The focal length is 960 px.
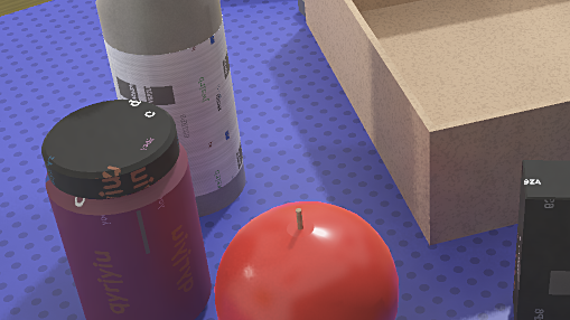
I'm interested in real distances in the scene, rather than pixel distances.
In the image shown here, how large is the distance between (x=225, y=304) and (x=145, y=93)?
0.14 meters

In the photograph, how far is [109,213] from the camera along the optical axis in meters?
0.42

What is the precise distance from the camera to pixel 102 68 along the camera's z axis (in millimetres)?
689

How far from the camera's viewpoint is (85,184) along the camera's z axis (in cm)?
41.6

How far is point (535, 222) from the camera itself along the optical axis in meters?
0.41

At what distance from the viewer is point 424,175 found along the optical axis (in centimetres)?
49.2

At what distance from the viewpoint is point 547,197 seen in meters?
0.40

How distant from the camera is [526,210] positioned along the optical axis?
406 millimetres

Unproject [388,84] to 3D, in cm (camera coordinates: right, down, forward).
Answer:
(5.6, -4.1, 52.5)

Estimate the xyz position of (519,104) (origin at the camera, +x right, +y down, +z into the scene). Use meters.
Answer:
(0.149, -0.035, 0.604)

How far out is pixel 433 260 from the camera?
0.50 meters

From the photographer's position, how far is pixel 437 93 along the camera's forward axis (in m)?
0.62

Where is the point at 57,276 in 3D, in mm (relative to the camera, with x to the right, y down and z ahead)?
(-120, 62, 521)
